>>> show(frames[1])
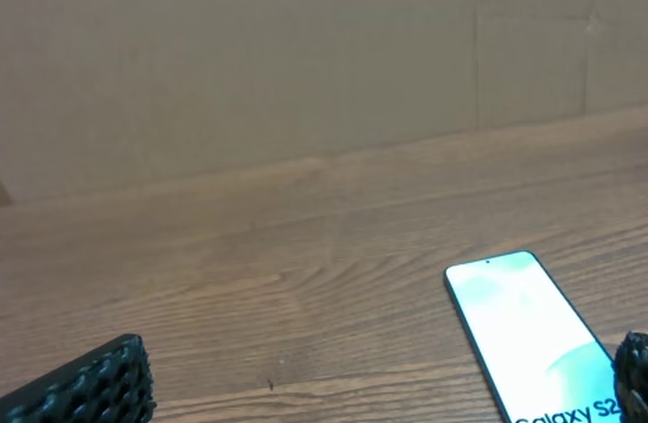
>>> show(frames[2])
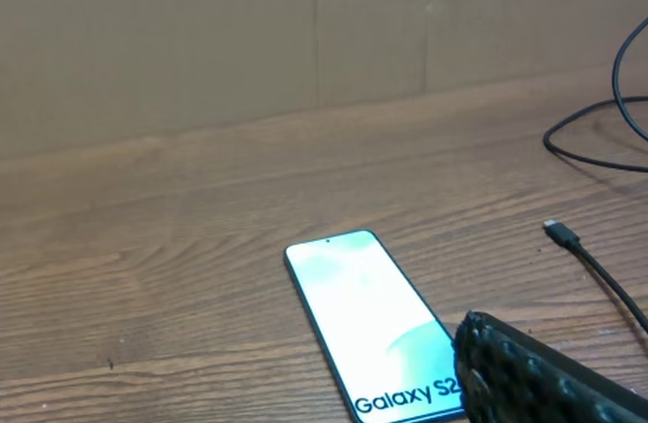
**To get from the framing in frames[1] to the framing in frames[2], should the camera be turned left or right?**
right

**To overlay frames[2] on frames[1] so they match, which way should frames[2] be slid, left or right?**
right

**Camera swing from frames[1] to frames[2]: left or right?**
right

